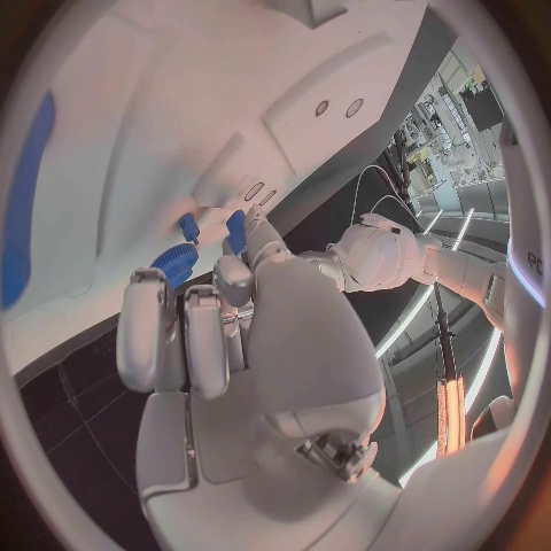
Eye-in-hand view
Could you estimate how far point 369,303 is from the camera?
=> 1100 mm
Can you tell how far point 227,177 is from the camera?
=> 103 mm
Tell me the distance between the camera and point 393,350.
=> 2456 mm
distance from camera to point 245,119?
=> 74 mm
depth from camera for point 258,122
=> 81 mm
